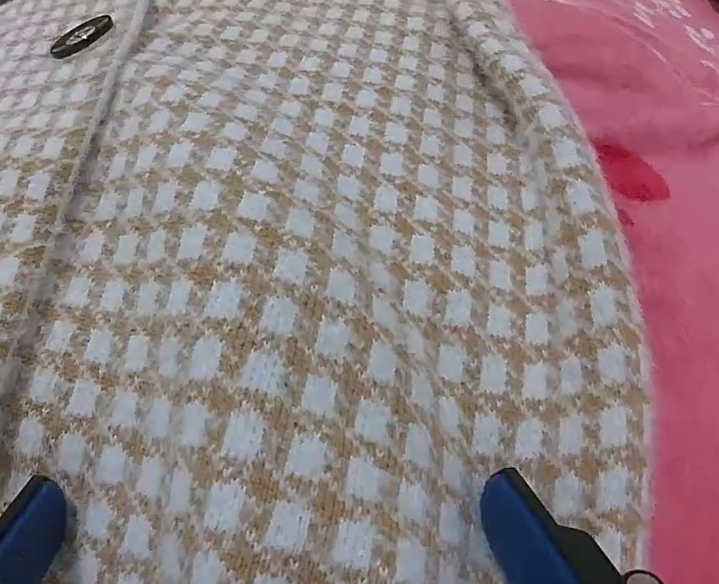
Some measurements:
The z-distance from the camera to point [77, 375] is 10 cm.
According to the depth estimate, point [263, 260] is 10 cm from the camera.
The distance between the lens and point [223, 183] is 11 cm.
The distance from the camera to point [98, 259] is 12 cm.
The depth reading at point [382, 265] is 12 cm.
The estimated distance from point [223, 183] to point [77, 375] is 6 cm.
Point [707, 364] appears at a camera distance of 13 cm.
